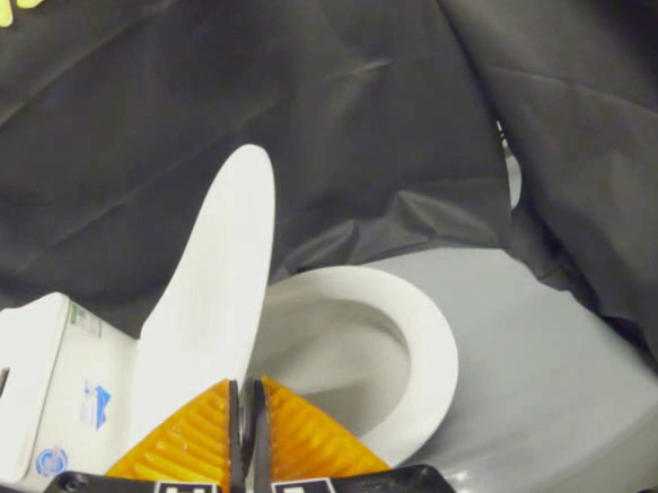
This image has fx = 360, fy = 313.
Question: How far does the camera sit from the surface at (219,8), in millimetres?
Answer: That's 573 mm.

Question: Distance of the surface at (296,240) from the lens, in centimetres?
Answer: Roughly 106.5 cm from the viewpoint.

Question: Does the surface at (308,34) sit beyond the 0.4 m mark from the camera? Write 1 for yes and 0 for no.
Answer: 1

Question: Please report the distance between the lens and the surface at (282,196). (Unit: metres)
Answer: About 0.954 m from the camera.

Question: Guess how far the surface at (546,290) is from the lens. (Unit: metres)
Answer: Its depth is about 0.820 m.

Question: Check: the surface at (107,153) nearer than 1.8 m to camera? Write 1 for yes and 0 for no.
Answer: 1

